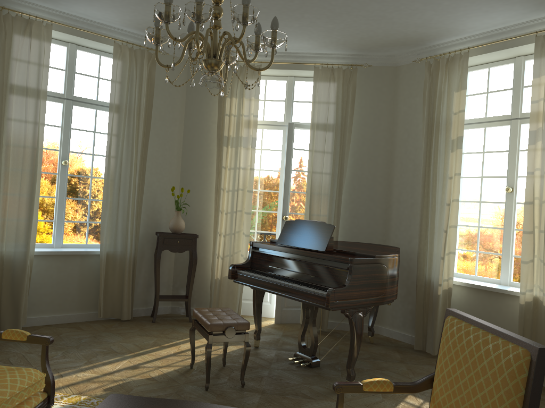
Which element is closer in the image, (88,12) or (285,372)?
(285,372)

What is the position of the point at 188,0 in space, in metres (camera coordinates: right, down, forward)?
(-0.87, -2.09, 4.84)

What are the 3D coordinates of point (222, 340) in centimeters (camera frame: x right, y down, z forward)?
(-42, 113, 390)

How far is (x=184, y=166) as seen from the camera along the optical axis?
21.2 ft

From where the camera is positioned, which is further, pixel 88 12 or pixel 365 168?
pixel 365 168

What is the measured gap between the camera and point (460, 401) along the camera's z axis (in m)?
2.06

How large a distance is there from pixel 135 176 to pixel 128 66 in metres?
1.35

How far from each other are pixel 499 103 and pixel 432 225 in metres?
1.59

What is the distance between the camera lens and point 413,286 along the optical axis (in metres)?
5.76

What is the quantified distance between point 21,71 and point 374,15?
3803 millimetres

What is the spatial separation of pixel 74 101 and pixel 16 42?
3.32 feet

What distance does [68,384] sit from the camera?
3796 mm

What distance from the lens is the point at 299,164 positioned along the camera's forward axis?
638cm

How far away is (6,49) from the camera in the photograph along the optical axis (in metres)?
4.98

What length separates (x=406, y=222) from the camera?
5896 millimetres

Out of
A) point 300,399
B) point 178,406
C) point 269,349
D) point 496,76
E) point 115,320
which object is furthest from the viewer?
point 115,320

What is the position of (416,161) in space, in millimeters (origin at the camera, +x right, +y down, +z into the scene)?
(1779, -523, 5833)

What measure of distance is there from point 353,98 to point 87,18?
335 cm

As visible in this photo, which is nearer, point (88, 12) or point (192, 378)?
point (192, 378)

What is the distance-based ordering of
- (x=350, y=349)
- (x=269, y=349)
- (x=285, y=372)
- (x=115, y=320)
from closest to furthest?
(x=350, y=349) → (x=285, y=372) → (x=269, y=349) → (x=115, y=320)

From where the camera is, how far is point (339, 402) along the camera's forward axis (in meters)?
2.29

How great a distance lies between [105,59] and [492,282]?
215 inches

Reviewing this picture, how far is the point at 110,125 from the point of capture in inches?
224
